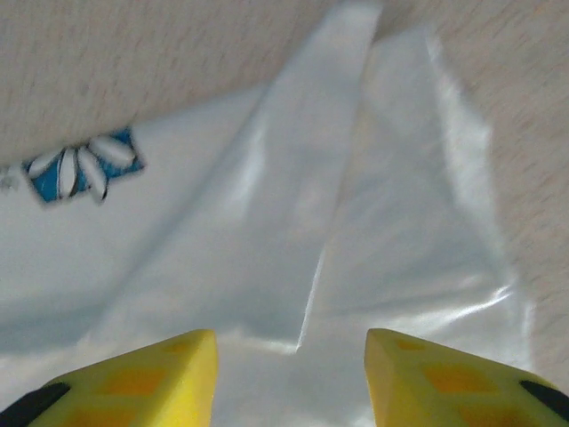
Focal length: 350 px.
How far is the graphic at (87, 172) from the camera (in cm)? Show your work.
True size ≈ 7.1 cm
Edge pixels: (36, 190), (138, 155)
Size in pixels = √((138 − 36)² + (190 − 155)²) = 108 px
Distance from the camera = focal length × true size / size in pixels = 350 × 7.1 / 108 = 23.0 cm
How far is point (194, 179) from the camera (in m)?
0.218
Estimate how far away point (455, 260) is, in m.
0.215
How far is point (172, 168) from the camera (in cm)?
21.8
